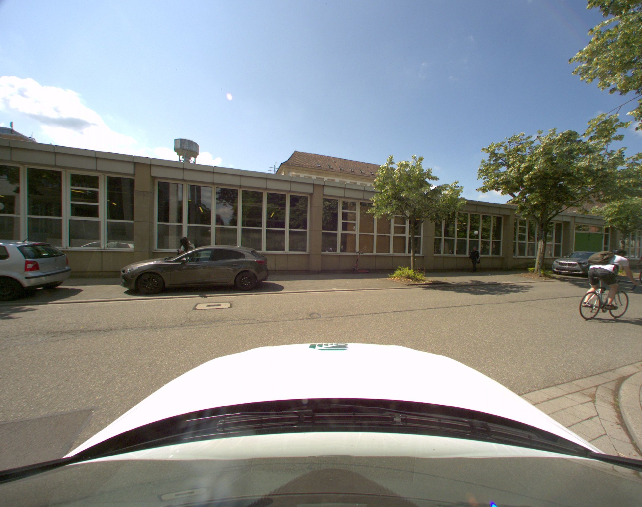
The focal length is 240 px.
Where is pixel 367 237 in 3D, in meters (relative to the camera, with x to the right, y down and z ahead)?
(2.53, -0.85, 14.31)

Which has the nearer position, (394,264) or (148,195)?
(148,195)

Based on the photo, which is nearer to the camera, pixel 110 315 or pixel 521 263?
pixel 110 315

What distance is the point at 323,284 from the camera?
978 centimetres

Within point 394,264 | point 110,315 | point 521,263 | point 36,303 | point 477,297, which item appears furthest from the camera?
point 521,263

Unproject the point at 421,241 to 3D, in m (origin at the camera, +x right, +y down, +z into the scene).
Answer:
(6.19, -0.67, 15.57)

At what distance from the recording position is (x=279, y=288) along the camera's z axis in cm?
871

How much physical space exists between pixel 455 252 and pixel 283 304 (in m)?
14.5

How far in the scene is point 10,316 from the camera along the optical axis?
4.96 meters

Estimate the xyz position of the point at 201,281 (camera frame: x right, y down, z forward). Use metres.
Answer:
(-3.88, 0.90, 7.54)

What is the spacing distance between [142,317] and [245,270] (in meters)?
3.41

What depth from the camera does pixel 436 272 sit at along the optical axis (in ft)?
50.2

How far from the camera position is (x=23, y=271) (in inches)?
238

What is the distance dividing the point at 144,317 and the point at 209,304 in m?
1.53

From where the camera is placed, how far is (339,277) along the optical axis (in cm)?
1169

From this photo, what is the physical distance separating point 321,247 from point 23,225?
11751 mm

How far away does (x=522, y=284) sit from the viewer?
472 inches

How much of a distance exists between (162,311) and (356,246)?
1028 cm

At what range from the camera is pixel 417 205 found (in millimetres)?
9247

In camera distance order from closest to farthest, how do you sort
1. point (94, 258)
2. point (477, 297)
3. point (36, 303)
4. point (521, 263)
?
point (36, 303) → point (477, 297) → point (94, 258) → point (521, 263)

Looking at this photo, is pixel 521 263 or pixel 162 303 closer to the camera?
pixel 162 303

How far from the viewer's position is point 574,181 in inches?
433

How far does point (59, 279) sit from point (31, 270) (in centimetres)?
69
